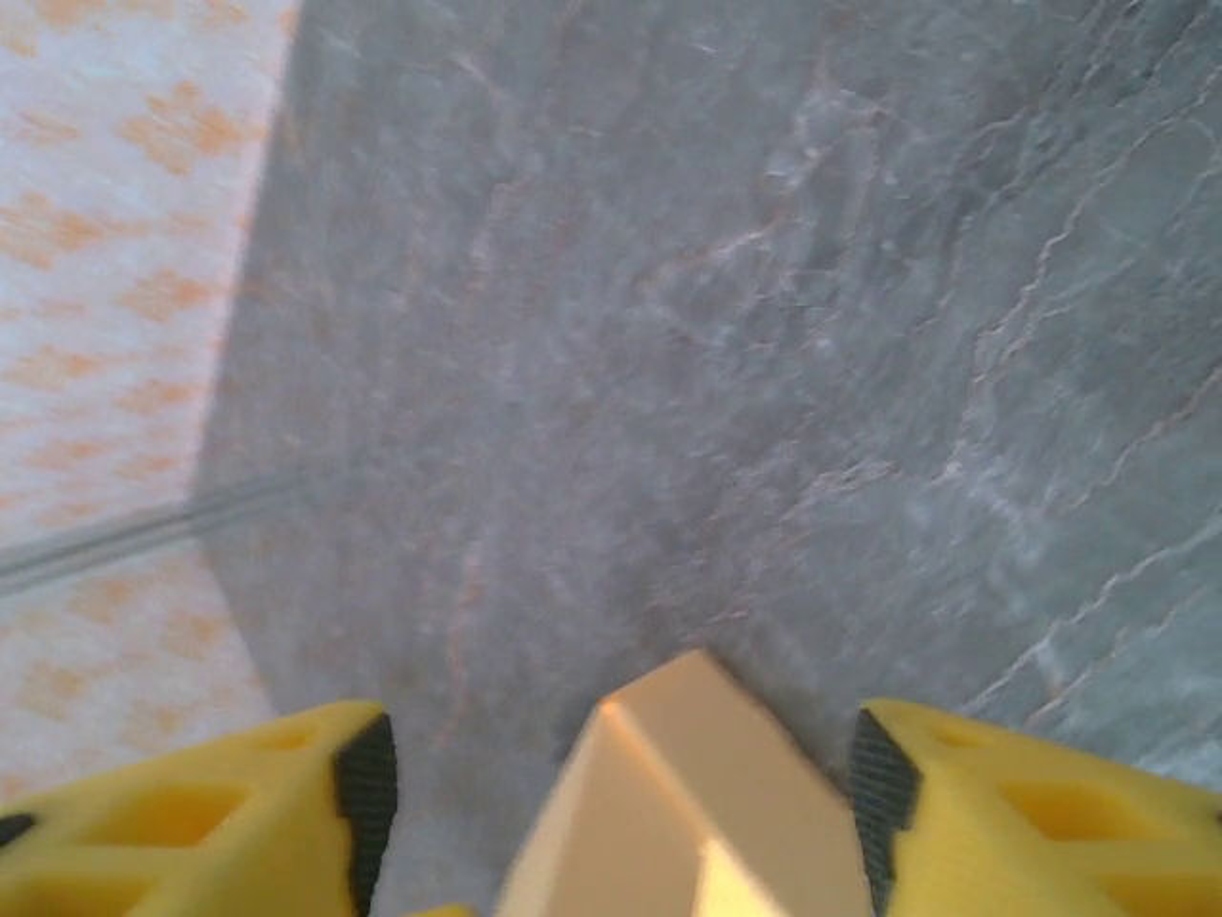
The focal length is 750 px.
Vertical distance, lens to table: 160 mm.
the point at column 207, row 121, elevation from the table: 26 mm.
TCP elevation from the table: 109 mm.
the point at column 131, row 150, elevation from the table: 58 mm.
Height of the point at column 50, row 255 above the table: 93 mm.
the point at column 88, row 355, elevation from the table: 77 mm.
